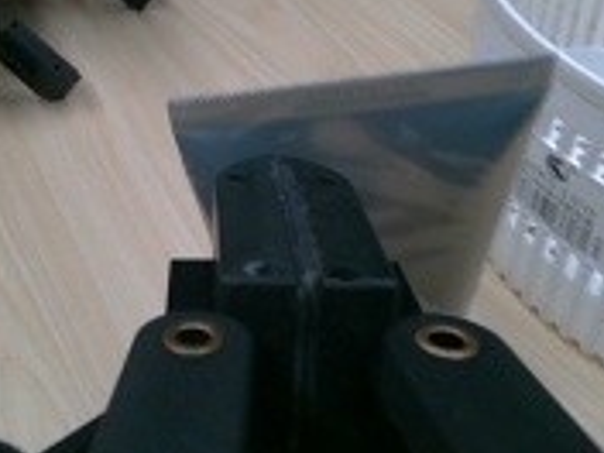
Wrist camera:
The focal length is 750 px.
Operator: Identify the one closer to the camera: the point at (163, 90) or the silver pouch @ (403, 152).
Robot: The silver pouch @ (403, 152)
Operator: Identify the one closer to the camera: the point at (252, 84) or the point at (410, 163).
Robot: The point at (410, 163)
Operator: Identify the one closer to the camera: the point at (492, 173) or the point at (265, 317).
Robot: The point at (265, 317)
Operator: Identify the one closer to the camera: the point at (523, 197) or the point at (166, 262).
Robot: The point at (523, 197)
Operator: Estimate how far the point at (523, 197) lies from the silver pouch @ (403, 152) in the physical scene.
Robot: 136 mm
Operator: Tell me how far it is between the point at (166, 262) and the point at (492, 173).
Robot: 188 mm
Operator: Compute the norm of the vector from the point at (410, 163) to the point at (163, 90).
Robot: 259 mm
